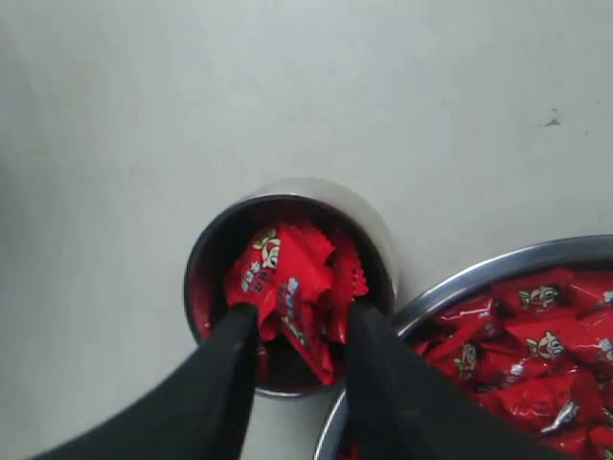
### Give the lateral move that would center the gripper on the steel bowl at (590,249). In cm, please. A rough figure will do. Number only. Positive means right.
+11

### How far does the arm still need to advance before the fingertips are even with the steel bowl at (590,249) in cm? A rough figure will do. Number only.
6

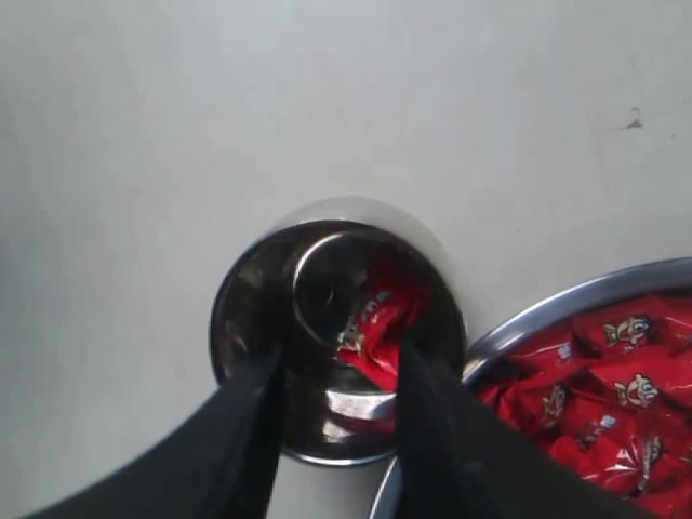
### Give the lateral move that would center the gripper on the steel bowl at (662,276). In cm, please. A rough figure will do. Number only. Count right as positive.
+10

### How far does the arm still need to advance before the fingertips are even with the steel bowl at (662,276) in cm? A rough figure will do. Number only.
5

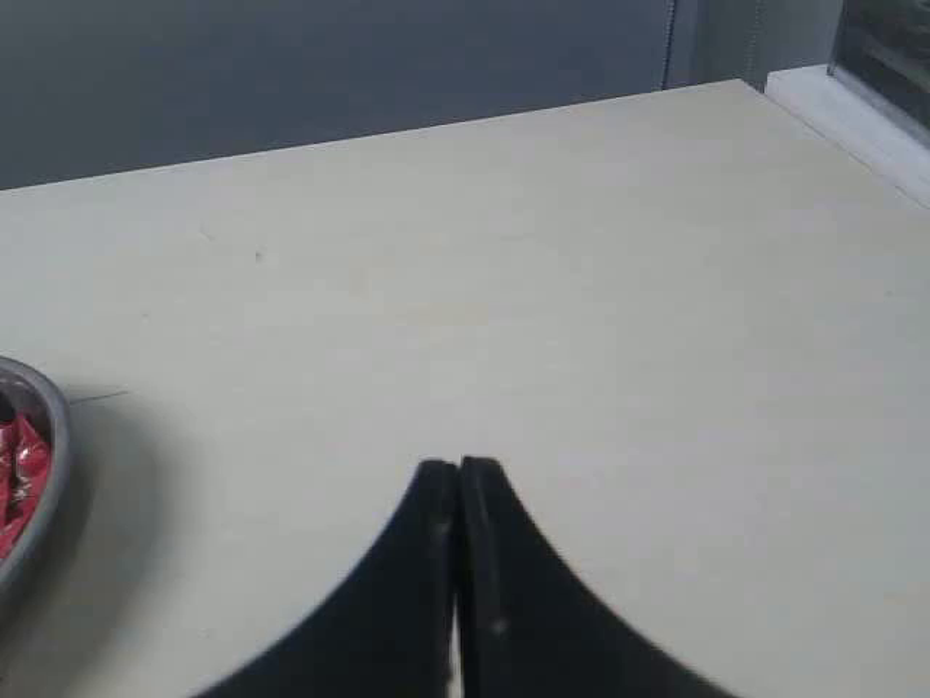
### Give the lateral move that would center the gripper on the steel bowl at (34,396). In cm, please. A rough figure will do. Number only. Count right as positive.
-21

### How far does the arm still need to advance before the fingertips are even with the steel bowl at (34,396) in cm? A rough figure will do. Number only.
22

